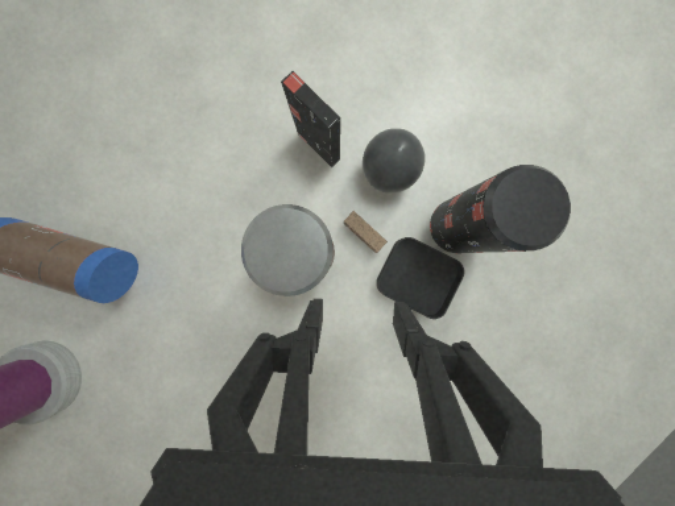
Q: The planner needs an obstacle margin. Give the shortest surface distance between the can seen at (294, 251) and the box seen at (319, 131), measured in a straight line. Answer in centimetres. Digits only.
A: 7.1
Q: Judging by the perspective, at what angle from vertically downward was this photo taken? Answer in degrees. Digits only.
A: 1
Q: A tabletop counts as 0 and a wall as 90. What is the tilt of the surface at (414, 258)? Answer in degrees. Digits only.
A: 0
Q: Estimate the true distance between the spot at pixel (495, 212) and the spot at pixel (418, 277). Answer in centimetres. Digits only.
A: 13.5
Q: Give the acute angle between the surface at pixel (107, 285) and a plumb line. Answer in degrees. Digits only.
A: 0
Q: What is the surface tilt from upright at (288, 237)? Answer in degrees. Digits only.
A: 90
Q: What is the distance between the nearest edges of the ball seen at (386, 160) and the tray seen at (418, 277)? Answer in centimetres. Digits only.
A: 5.2
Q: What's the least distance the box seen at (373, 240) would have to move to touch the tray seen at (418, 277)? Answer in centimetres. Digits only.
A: 1.1
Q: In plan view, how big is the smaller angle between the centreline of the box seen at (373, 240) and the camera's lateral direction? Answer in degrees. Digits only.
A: 43
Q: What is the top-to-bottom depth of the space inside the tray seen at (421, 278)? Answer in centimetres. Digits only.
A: 1.4
